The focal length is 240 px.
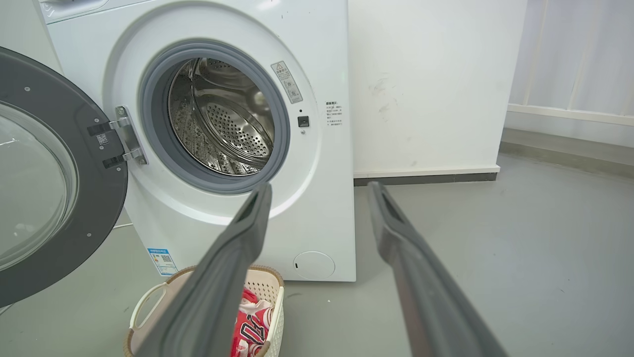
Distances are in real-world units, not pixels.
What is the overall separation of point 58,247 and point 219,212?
0.32 metres

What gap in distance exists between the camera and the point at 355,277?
67.2 cm

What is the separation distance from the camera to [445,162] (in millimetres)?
1102

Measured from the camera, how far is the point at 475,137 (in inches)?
40.75

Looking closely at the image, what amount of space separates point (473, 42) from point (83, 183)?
123.6 cm

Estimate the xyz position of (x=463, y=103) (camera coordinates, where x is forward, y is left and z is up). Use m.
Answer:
(0.982, -0.606, 0.292)

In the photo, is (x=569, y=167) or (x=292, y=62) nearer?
(x=292, y=62)

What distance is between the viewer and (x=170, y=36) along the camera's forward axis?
1.498 ft

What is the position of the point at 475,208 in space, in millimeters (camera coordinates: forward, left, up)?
(950, -633, -126)

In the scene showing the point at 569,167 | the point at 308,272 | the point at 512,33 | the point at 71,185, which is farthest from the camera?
the point at 569,167

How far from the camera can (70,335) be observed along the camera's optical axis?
63.0cm

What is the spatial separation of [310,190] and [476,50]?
2.823ft

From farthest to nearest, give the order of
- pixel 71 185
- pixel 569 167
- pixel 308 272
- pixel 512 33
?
pixel 569 167, pixel 512 33, pixel 308 272, pixel 71 185

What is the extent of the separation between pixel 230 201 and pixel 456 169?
0.99 metres

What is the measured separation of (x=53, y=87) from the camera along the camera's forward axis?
42.4 centimetres

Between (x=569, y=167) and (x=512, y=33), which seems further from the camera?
(x=569, y=167)

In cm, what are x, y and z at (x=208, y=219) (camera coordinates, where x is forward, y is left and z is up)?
(63.0, 27.2, -11.3)

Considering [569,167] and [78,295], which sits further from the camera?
[569,167]

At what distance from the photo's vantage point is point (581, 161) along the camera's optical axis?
1.12 meters

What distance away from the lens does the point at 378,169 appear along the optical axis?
3.801 ft

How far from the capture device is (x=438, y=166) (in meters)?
1.11

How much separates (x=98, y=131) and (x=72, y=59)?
0.15m

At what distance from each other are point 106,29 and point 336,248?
0.67 meters
